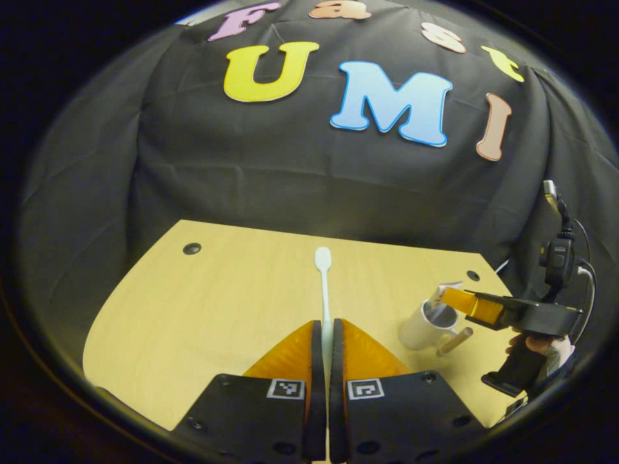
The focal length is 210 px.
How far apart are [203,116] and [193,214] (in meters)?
0.51

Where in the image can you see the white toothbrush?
(323,283)

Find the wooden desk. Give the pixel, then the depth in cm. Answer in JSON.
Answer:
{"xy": [204, 296], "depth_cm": 43.1}

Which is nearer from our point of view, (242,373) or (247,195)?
(242,373)

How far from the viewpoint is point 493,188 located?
0.63 meters

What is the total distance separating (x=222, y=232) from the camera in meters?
0.68

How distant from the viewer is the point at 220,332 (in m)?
0.35

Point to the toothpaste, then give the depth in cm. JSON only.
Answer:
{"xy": [435, 301], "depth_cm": 28.9}

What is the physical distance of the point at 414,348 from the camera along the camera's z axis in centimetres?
31.6

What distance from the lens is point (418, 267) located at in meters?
0.58

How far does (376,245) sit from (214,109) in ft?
2.93

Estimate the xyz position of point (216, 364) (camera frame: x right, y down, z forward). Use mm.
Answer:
(-179, 273, 278)

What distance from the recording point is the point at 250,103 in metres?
0.63

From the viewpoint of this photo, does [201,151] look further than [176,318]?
Yes

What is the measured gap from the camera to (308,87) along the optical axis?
58.6 centimetres

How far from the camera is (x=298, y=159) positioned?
2.364ft

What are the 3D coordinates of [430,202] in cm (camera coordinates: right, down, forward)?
(48.3, -14.0, 72.3)

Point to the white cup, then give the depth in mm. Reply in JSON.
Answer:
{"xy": [420, 328], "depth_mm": 291}

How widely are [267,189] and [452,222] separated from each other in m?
0.80

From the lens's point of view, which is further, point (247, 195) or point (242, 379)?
point (247, 195)

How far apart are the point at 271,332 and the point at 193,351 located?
0.18 m
